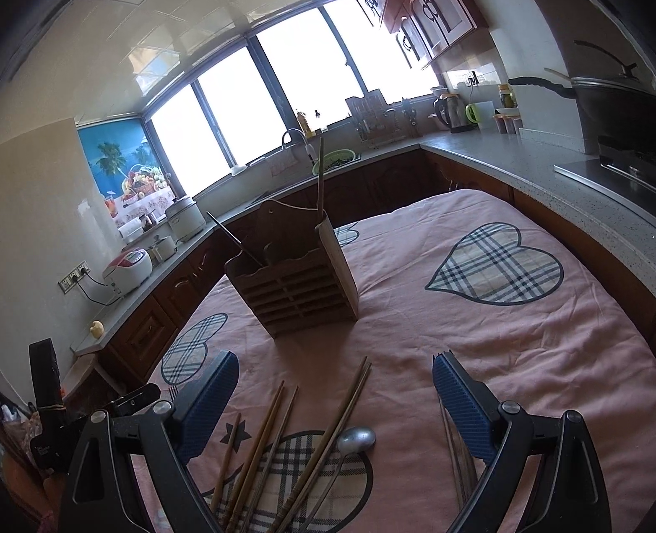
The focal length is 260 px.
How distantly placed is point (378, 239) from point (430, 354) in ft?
1.052

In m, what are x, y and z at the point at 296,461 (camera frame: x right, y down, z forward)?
(-0.032, 0.189, 0.198)

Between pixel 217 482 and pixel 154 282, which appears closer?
pixel 217 482

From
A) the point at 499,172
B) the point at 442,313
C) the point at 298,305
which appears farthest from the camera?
the point at 499,172

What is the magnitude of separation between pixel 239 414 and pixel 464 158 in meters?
0.865

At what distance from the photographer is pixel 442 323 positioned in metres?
0.277

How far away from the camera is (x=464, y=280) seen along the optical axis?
12.54 inches

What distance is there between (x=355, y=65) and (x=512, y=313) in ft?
7.236

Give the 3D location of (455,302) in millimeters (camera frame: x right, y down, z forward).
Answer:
(161, 44, 295)

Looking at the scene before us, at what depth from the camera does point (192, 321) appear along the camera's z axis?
1.917 feet

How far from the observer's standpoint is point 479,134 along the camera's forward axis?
959 mm

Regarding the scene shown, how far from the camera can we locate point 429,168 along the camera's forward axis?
4.171 ft

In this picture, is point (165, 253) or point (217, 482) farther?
point (165, 253)

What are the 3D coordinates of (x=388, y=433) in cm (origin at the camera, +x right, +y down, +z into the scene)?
(5.4, 14.9, 19.2)

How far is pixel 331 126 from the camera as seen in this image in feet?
5.891

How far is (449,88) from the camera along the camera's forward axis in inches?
61.36

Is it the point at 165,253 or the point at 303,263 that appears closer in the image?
the point at 303,263

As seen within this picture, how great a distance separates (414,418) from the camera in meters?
0.195

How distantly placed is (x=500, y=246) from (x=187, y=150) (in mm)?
2702

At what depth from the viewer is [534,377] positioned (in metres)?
0.158

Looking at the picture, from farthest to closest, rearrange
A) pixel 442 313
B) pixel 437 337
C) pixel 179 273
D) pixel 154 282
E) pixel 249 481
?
pixel 179 273
pixel 154 282
pixel 442 313
pixel 437 337
pixel 249 481

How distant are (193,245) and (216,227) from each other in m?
0.271

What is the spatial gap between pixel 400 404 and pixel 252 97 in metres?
2.432
